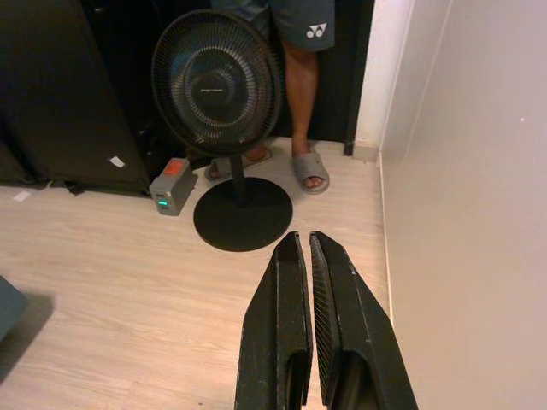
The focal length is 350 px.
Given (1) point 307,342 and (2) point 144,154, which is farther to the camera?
(2) point 144,154

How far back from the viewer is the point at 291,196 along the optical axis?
1.221 m

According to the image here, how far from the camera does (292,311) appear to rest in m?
0.074

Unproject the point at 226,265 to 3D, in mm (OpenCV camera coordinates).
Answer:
(-134, 185, 1012)

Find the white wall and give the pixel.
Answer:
(479, 187)

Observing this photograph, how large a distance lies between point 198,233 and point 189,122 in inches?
14.22

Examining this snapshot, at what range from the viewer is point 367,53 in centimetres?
104.6

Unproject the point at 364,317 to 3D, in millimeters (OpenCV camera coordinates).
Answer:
(19, 24, 73)

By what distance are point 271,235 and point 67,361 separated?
0.613 m

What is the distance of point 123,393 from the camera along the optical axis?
0.789m

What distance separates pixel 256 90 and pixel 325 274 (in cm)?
78.5

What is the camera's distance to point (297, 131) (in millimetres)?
1246

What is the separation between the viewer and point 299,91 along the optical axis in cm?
114.9

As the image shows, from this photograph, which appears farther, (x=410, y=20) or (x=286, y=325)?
(x=410, y=20)

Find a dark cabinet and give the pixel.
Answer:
(61, 95)

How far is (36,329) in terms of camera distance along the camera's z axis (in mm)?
916

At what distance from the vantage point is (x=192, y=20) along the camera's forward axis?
776mm

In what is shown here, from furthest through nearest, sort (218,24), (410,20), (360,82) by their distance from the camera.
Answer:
1. (360,82)
2. (410,20)
3. (218,24)

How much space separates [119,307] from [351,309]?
39.50 inches
